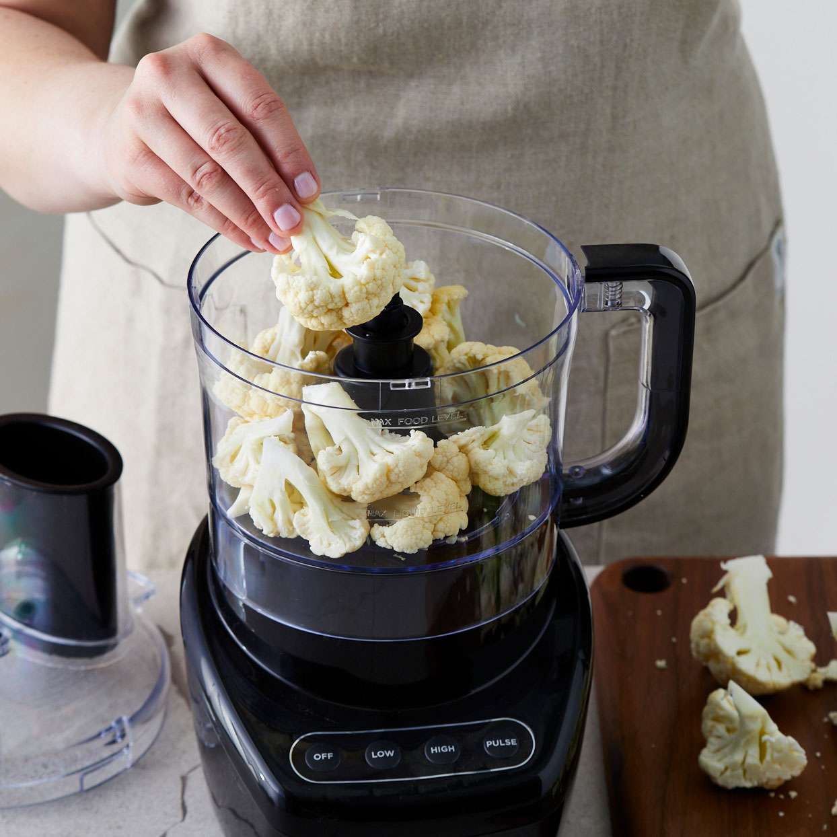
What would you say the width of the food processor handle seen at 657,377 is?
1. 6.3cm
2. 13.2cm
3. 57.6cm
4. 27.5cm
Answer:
1
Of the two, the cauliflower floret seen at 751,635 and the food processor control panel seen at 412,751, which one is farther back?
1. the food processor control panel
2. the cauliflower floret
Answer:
2
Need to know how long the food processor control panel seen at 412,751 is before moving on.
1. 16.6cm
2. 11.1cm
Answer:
2
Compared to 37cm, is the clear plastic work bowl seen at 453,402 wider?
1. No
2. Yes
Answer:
1
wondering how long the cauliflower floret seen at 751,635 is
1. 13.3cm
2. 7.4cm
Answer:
2
